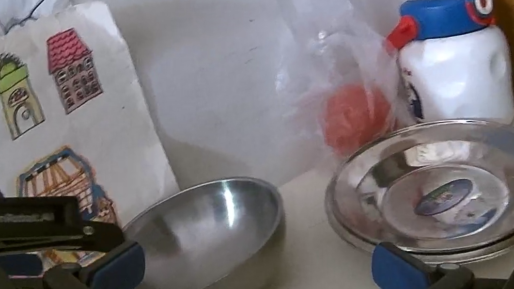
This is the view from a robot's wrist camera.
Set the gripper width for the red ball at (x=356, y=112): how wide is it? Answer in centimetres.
6.5 centimetres
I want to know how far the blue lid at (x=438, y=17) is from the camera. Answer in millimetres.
257 millimetres
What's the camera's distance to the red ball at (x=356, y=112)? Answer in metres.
0.303 metres
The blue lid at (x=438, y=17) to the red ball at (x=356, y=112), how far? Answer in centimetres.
11.1 centimetres
